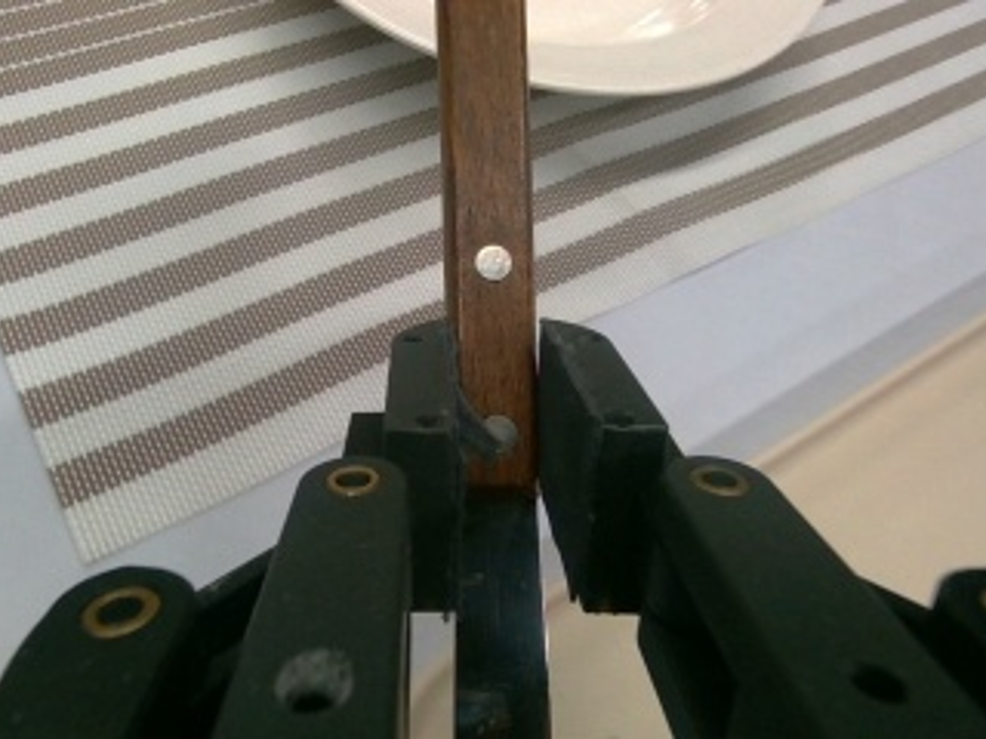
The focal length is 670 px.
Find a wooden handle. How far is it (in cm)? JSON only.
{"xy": [494, 173], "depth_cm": 10.1}
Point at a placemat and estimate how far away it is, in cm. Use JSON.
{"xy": [180, 146], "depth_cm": 21.0}
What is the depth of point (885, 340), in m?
0.216
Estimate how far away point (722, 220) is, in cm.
22.7
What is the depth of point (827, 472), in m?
0.189
